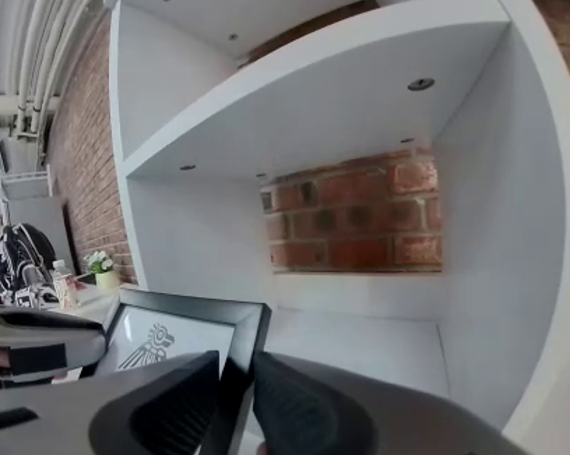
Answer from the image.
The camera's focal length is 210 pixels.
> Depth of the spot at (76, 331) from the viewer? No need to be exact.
98mm
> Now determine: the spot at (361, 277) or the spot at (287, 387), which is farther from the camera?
the spot at (361, 277)
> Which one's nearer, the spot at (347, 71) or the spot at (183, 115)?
the spot at (347, 71)
